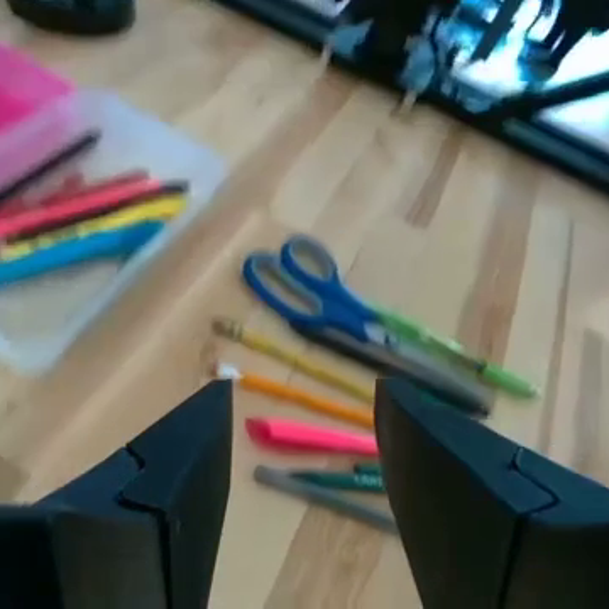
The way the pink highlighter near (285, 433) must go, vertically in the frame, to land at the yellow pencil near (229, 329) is up.
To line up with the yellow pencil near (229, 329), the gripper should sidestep left.
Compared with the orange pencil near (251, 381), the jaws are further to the right in the image.
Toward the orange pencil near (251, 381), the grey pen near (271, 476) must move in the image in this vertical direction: up.
